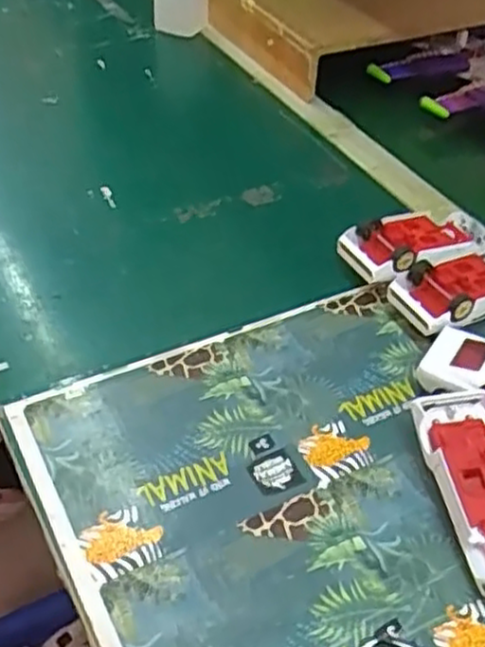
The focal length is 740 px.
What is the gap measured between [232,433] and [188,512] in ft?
0.211

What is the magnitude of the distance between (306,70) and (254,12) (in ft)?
0.336

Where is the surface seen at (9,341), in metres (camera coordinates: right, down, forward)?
(-0.166, 0.013, 0.535)

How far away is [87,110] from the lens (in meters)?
0.816

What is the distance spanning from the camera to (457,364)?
0.490 m

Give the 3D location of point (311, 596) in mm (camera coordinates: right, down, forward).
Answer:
(38, 149, 397)

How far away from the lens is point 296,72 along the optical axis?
813 mm

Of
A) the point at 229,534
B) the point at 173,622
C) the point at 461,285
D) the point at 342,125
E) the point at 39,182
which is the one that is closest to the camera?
the point at 173,622

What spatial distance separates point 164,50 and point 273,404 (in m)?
0.591

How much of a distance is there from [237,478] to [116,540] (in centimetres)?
8.2

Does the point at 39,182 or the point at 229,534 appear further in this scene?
the point at 39,182

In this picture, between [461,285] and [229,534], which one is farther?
[461,285]

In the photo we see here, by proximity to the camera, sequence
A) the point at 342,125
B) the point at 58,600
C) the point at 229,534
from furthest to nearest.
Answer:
the point at 58,600, the point at 342,125, the point at 229,534

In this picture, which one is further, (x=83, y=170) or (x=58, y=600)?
(x=58, y=600)

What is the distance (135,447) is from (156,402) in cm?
4.0

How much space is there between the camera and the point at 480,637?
38.4cm

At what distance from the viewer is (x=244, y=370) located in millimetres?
517

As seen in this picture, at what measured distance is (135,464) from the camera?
0.458 metres

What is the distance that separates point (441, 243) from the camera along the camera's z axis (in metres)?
0.595

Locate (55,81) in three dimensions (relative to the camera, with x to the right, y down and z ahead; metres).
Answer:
(-0.204, -0.264, 0.828)

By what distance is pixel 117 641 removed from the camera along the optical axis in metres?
0.378

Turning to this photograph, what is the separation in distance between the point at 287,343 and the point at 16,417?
0.636 ft

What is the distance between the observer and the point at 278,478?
17.82 inches
